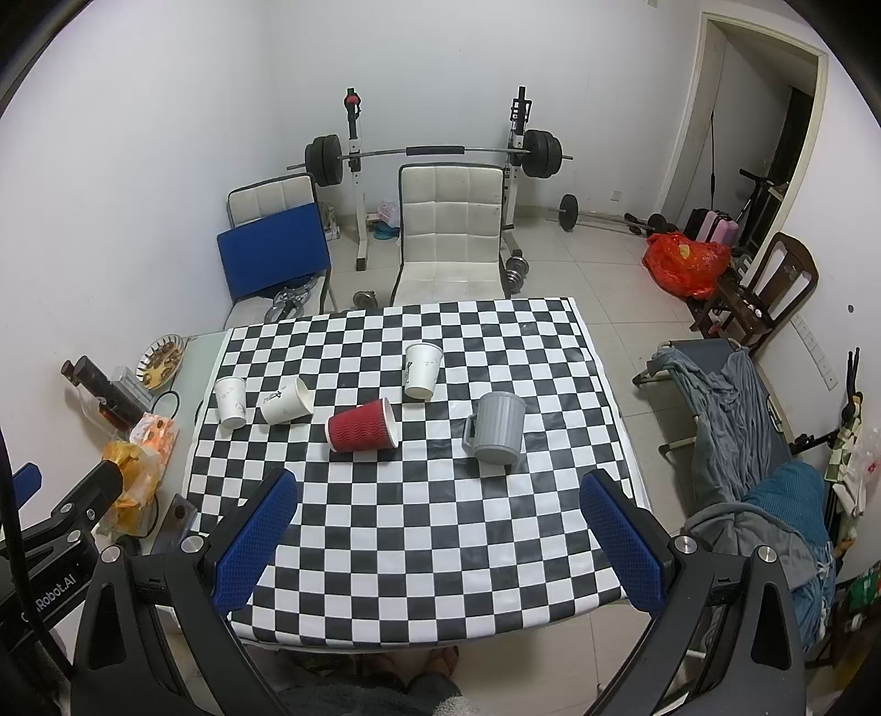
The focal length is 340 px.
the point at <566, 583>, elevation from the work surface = 0.000 m
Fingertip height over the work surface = 0.430 m
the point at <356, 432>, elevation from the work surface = 0.067 m
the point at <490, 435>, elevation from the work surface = 0.071 m
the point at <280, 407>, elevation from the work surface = 0.052 m
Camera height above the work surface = 0.556 m
